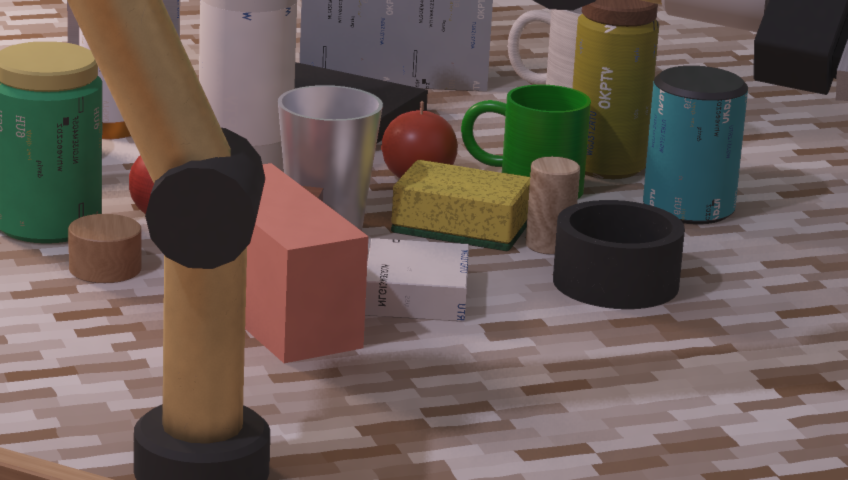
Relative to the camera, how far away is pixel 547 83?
2.172m

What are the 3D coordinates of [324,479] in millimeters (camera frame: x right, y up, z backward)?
(-62, -148, -1526)

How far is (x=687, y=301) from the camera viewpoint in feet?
5.931

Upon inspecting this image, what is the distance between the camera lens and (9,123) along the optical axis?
1810 mm

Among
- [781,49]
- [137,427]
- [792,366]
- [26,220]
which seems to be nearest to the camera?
[781,49]

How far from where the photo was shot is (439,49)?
7.227ft

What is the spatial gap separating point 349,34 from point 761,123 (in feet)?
1.226

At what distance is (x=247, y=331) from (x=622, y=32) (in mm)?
446

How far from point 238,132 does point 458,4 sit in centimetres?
32.7

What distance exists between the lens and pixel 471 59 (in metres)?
2.207

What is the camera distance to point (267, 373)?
1.660 m

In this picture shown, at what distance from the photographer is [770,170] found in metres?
2.070

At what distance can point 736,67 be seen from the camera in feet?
7.613

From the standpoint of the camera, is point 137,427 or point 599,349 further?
point 599,349

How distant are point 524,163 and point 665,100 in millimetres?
126

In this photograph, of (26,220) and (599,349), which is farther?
(26,220)

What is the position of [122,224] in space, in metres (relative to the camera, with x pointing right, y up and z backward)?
(-0.220, 0.011, -1.801)
